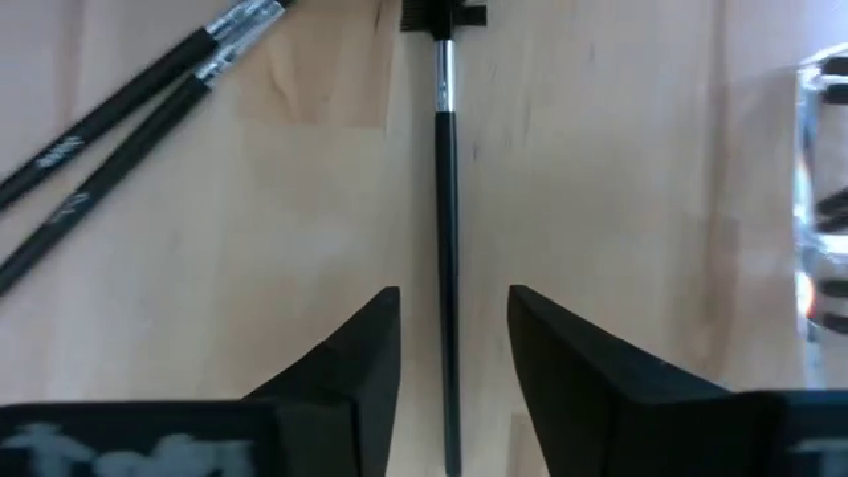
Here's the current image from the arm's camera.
Before approaching the brush at column 428, row 19, the arm must first move 0 inches left and 3 inches up.
The camera is separated from the brush at column 428, row 19 by 5 inches.
